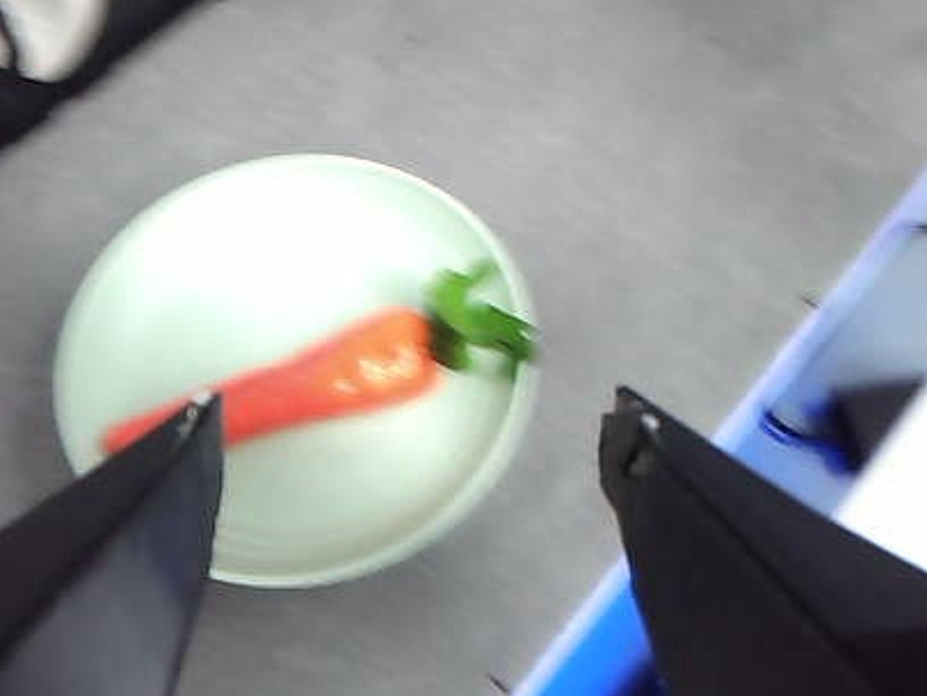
Operator: From the tips of the fingers, how far forward along the approach axis is the carrot? Answer in cm. Digits only.
Robot: 29.2
Operator: How should I move, left or right, to get my gripper in line with the plate seen at column 259, row 259?
Robot: left
Operator: Based on this wrist cam shot, is the carrot left of where the TCP is now? Reply YES or NO.
Robot: YES.
Operator: Suppose you drive the end effector forward by 10 cm. Would you still come up short of the plate seen at column 259, row 259? Reply YES or NO.
Robot: YES.
